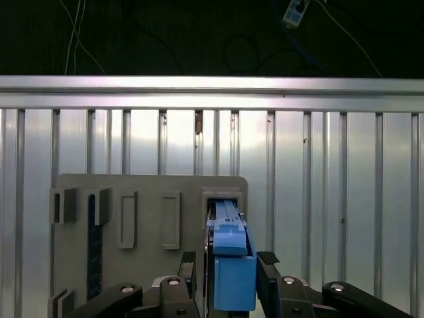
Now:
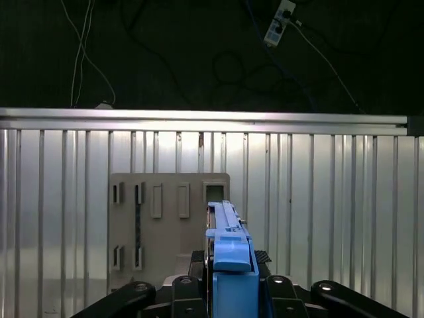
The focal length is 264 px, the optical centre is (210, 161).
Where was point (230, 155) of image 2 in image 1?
[246, 148]
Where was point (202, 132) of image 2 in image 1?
[200, 111]
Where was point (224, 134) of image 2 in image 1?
[237, 113]
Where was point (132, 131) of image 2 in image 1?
[89, 110]
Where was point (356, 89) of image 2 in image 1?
[393, 76]
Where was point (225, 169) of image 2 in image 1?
[238, 172]
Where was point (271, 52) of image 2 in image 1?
[292, 35]
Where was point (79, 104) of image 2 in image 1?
hidden
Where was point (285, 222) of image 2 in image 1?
[336, 257]
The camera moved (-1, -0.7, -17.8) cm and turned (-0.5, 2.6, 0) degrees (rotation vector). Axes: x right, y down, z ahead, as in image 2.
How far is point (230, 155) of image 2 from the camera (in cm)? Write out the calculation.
In image 1: (246, 148)
Lens distortion: small
Without the rotation = (246, 148) rotated by (0.5, -2.6, 0) degrees = (234, 146)
Parallax in y = 146 − 155 = -9 px, too small to triangulate
Estimated depth ≈ 46.9 cm
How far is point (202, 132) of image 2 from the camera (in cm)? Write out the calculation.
In image 1: (200, 111)
Lens distortion: small
Without the rotation = (200, 111) rotated by (0.5, -2.6, 0) degrees = (188, 108)
Parallax in y = 108 − 132 = -24 px
Pixels from centre = 108 − 161 = -53 px
Depth = (focal length × move down − pixels from centre × move ahead) / parallax = (264 × (-0.7) − (-53) × (-17.8)) / (-24) = (-184.8 − 943.4) / (-24) = -1128.2 / (-24) = 47.0 cm
